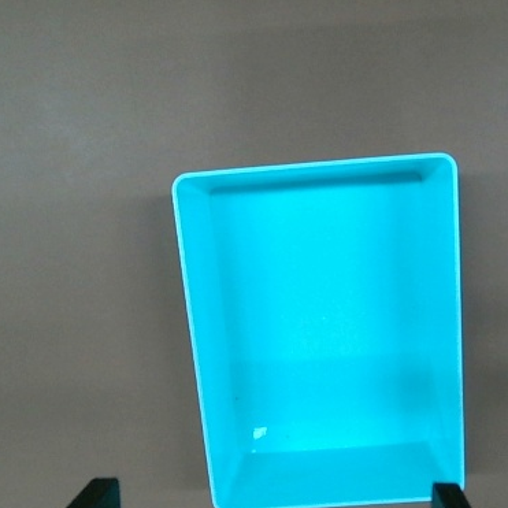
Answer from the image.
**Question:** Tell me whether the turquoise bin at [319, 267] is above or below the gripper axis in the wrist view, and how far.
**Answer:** up 1.9 inches

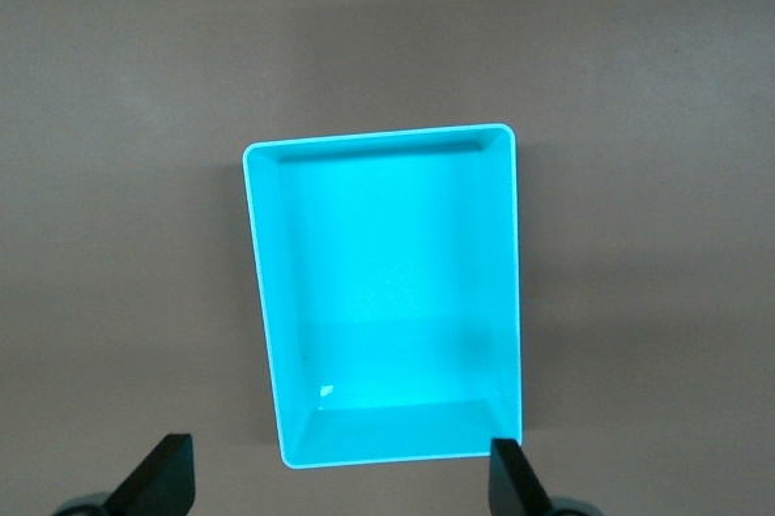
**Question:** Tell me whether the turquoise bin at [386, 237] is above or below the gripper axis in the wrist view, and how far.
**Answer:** up 1.7 inches

